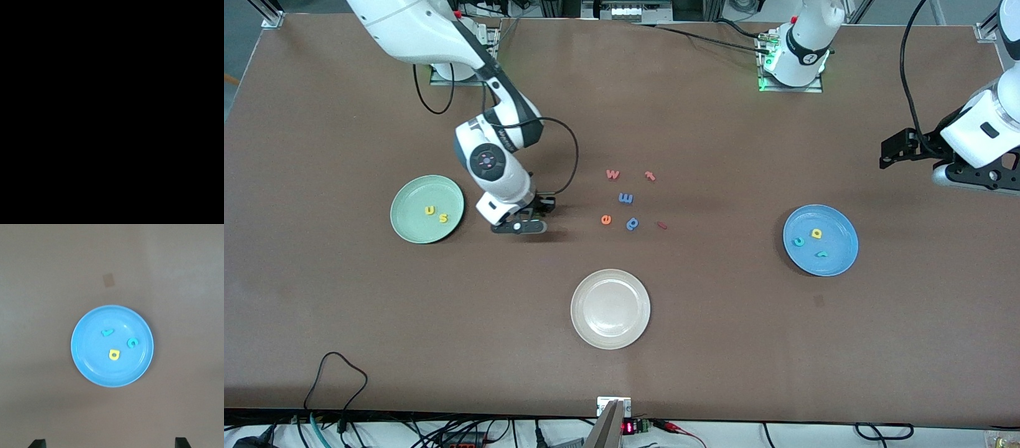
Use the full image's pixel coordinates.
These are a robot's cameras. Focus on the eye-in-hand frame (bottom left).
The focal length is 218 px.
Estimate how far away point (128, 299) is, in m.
0.522
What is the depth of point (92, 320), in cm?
52.0
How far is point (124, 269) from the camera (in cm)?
50.8
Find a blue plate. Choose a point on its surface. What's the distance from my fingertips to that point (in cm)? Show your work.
Where the fingertips would meet: pixel (112, 443), depth ~ 16.4 cm
Blue plate: pixel (90, 359), depth ~ 54.1 cm
Ahead = object depth - fingertip depth = 54.1 - 16.4 = 37.7 cm
Right of the fingertips ~ -7.7 cm
Down from the fingertips ~ -6.8 cm
Straight-line distance = sqrt(ahead**2 + right**2 + down**2) = sqrt(37.7**2 + (-7.7)**2 + (-6.8)**2) = 39.1 cm
